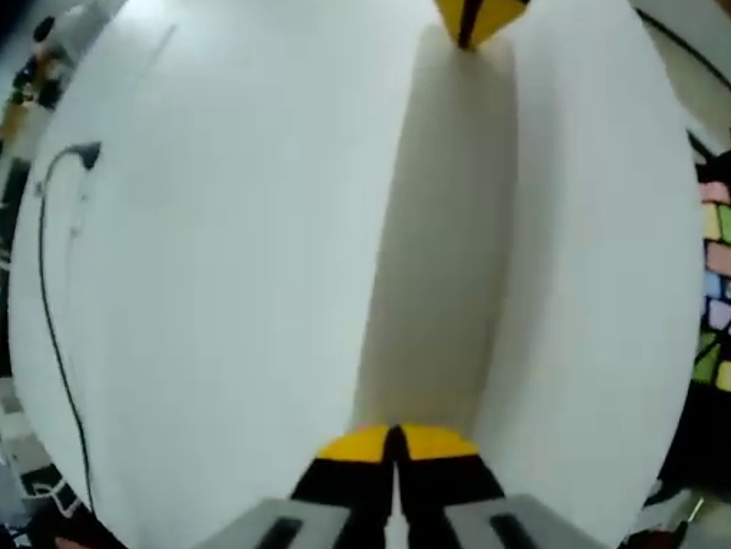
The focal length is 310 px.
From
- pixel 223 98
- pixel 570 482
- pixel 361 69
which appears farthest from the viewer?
pixel 223 98

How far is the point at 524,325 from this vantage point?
134mm

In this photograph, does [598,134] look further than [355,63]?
No

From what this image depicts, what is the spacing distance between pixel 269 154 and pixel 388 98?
8.0 cm

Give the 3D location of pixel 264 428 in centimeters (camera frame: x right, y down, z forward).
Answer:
(-6.2, 8.9, 15.4)

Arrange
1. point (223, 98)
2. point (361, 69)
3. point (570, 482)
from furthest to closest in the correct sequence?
point (223, 98) → point (361, 69) → point (570, 482)

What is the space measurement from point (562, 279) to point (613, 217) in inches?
2.19

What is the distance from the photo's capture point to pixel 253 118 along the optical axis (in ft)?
0.579

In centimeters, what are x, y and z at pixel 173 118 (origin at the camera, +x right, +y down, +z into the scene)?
(-17.2, -13.7, 19.7)

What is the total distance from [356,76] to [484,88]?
0.270 ft

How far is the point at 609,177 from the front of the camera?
0.130 meters

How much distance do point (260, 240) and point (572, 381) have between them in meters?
0.191

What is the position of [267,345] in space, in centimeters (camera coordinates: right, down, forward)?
(-5.5, 3.9, 15.8)

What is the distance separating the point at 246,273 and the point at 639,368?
0.797 ft

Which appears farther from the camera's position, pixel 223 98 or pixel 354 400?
pixel 223 98

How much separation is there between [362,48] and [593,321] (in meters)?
0.228

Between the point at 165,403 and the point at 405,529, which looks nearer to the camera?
the point at 405,529

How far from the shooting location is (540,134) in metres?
0.141

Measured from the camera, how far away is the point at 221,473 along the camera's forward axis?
157 millimetres

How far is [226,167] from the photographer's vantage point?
17.6cm

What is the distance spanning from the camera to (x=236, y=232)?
0.169 metres

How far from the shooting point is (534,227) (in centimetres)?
13.8

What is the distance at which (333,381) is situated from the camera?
14.9 centimetres
